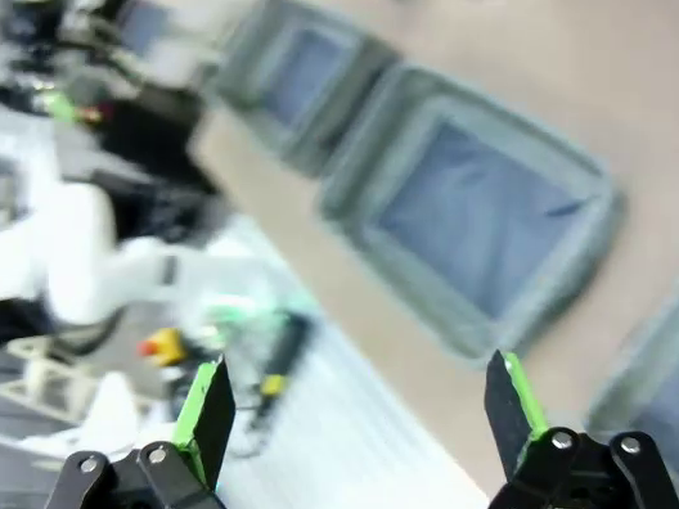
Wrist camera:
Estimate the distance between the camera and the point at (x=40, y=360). ~80.9 inches
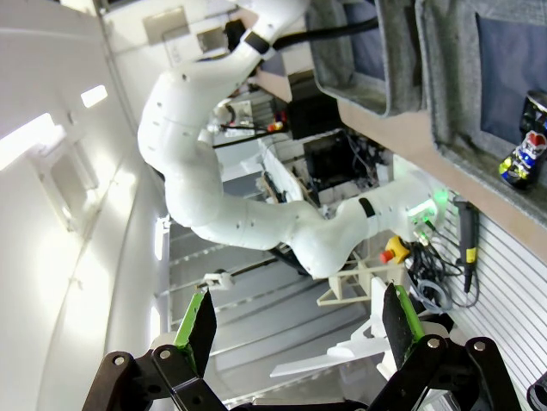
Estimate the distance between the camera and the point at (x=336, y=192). ~127.5 inches
